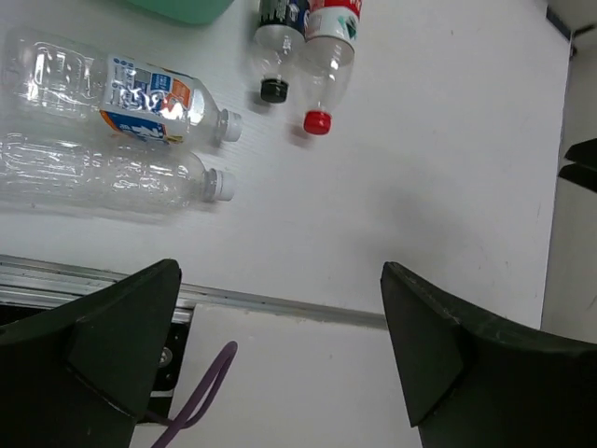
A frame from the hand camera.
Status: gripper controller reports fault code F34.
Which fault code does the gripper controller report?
The gripper controller reports fault code F34.
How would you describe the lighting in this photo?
Rather dim, with soft shadows
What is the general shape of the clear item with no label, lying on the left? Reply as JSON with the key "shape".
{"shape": "cylindrical, narrowing to a neck"}
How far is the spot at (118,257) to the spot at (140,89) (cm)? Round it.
Approximately 16 cm.
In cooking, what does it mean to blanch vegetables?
Boil briefly, then cool in ice water
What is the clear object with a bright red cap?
It is a plastic bottle.
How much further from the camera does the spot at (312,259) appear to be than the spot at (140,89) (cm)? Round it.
Approximately 16 cm.
